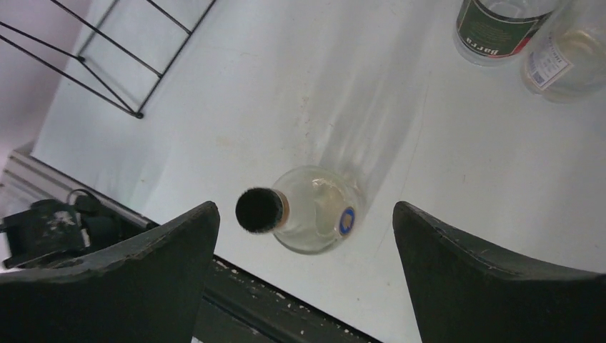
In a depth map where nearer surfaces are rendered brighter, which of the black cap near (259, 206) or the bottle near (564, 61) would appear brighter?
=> The black cap.
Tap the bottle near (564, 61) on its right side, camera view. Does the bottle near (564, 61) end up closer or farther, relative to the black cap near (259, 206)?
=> Closer.
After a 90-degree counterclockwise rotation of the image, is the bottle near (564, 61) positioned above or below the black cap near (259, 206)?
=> Above.
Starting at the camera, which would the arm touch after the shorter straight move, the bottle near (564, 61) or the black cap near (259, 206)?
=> The black cap.
